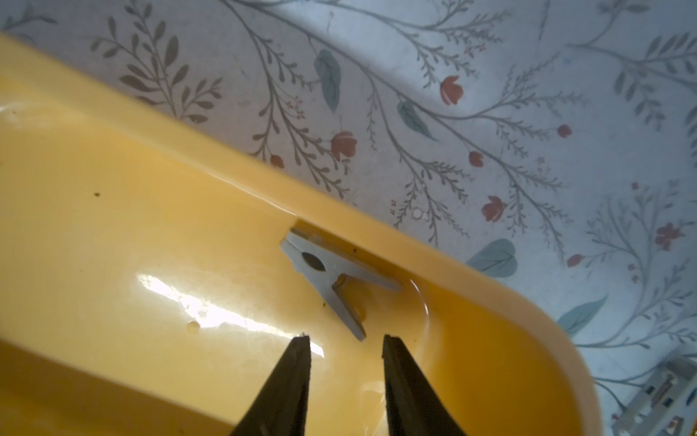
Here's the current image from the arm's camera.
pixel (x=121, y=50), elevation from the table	0 mm.
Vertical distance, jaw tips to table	27 mm.
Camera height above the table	113 mm.
